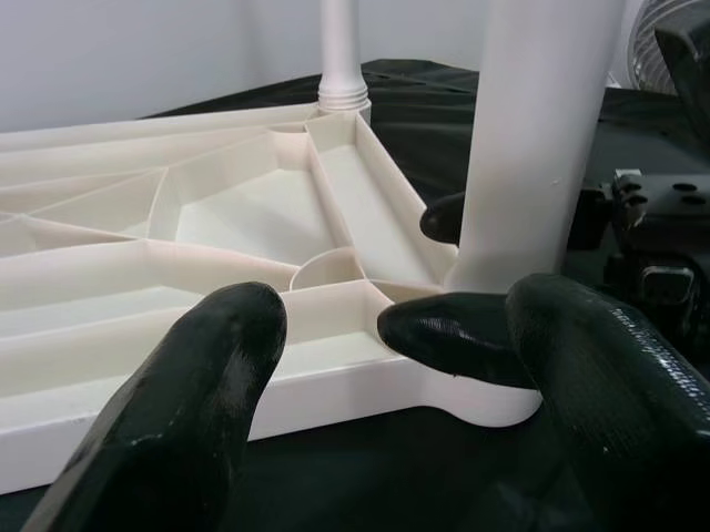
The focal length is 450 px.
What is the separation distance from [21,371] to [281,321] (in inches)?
5.22

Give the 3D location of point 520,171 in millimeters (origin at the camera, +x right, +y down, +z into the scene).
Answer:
(47, -27, 132)

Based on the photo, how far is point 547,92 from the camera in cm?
12.0

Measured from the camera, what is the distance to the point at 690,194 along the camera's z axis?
0.14 meters

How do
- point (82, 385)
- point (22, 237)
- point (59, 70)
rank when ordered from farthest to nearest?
point (59, 70), point (22, 237), point (82, 385)

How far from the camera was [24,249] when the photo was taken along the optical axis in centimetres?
25.1

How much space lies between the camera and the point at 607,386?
0.215ft

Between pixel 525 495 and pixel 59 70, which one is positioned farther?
pixel 59 70

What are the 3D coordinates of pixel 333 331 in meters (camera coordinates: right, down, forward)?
(-0.011, 0.028, 0.188)

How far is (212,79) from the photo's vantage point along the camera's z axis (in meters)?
0.58

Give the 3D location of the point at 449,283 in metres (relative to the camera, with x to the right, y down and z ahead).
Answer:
(0.034, 0.007, 0.171)

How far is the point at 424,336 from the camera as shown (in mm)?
126

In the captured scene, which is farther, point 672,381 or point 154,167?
point 154,167

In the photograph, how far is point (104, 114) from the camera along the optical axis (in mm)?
507

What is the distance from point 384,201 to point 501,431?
6.67 inches

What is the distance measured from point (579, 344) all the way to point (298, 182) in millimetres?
302

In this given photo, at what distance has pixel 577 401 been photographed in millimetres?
72

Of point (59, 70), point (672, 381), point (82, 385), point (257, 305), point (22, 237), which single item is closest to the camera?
point (672, 381)

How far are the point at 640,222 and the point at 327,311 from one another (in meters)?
0.11

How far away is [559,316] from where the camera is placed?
0.261 ft

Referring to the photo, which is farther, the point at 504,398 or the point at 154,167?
the point at 154,167

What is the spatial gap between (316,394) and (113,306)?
0.13 metres

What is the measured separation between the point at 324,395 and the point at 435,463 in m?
0.04
